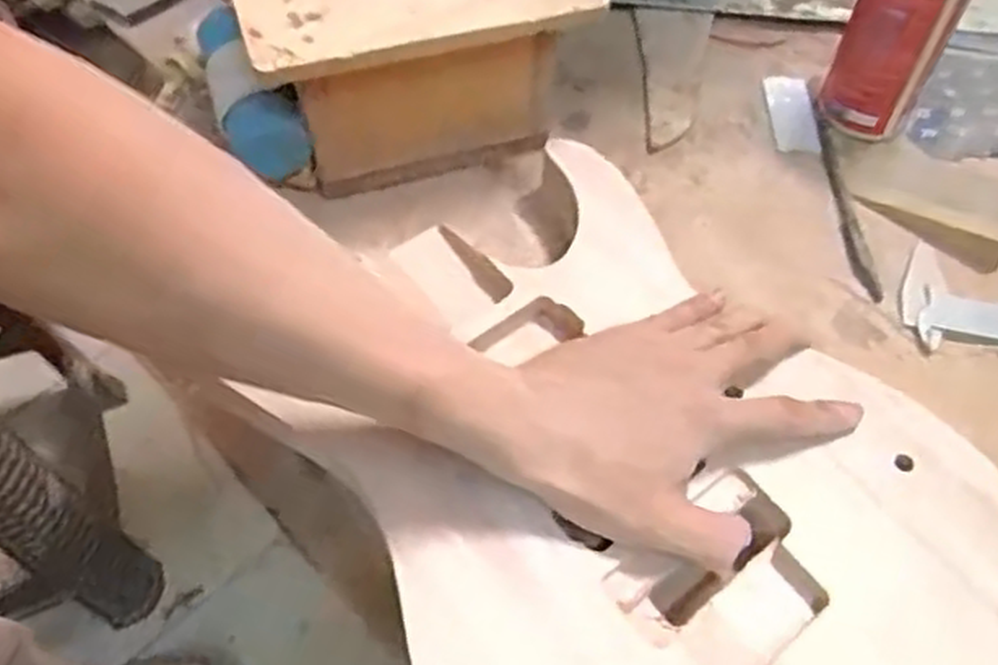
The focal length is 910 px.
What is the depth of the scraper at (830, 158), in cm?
62.3
